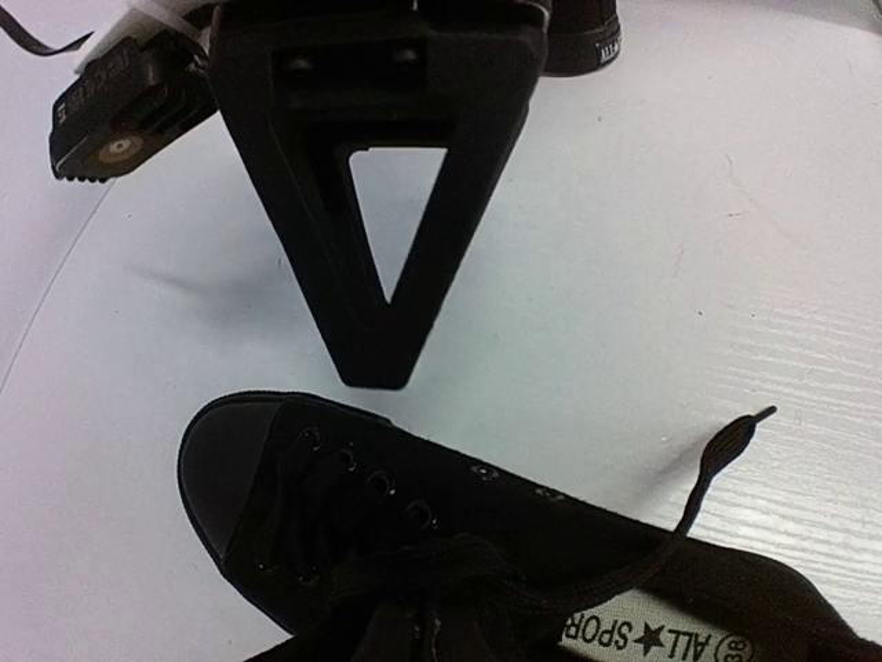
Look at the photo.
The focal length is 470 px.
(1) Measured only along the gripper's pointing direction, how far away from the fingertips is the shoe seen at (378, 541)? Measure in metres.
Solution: Approx. 0.020 metres.
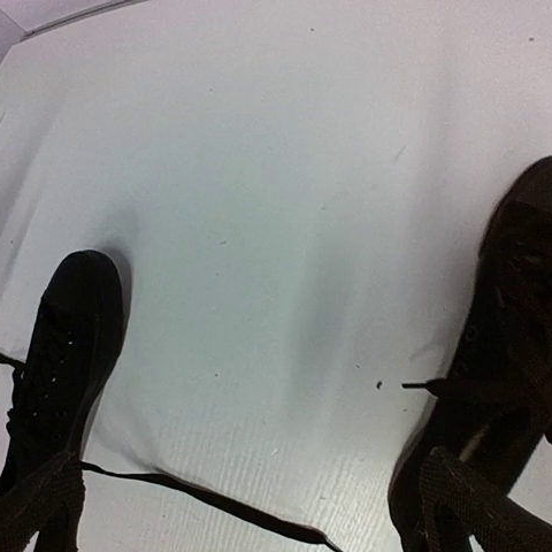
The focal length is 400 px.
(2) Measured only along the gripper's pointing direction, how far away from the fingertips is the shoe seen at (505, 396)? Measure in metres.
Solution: Approx. 0.051 metres.
